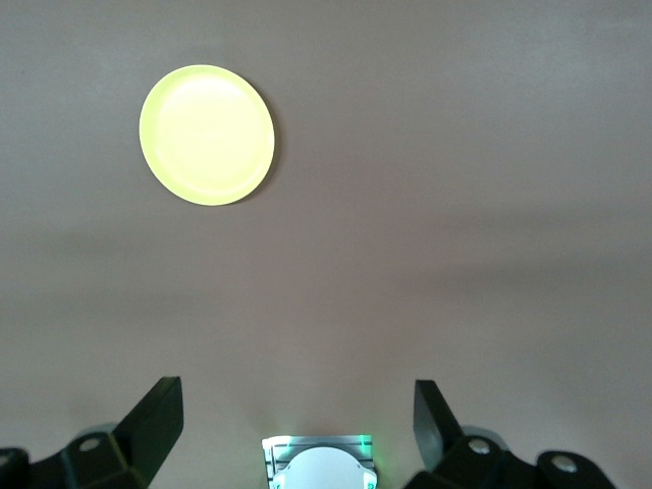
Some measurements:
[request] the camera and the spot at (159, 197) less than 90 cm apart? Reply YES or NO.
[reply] YES.
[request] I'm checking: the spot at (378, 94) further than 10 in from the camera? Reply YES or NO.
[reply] YES.
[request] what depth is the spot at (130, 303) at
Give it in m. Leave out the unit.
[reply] 0.630
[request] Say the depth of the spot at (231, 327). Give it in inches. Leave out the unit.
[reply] 25.1
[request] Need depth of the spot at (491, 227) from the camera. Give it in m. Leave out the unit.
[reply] 0.577
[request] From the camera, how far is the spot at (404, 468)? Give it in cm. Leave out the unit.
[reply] 71.4
